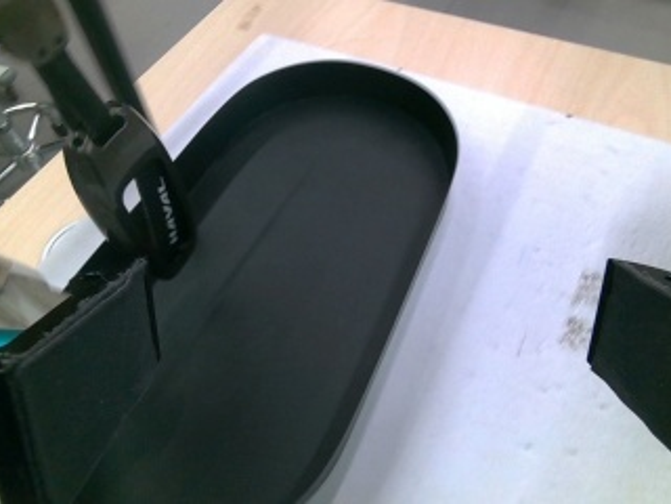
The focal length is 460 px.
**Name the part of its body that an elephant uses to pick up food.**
An elephant uses its trunk to pick up food.

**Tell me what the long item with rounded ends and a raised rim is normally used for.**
It is a tray, normally used for holding or carrying small items.

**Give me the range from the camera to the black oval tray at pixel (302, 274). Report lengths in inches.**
About 10.2 inches.

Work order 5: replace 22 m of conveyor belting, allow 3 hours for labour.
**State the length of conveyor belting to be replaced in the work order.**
22 m

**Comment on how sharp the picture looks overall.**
The picture is somewhat soft and grainy, with fine detail lacking.

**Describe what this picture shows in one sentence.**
A black key fob marked HAVAL hangs over the edge of a black oval tray, which sits on a white sheet on a light wooden table, with dark gripper fingers at the sides.

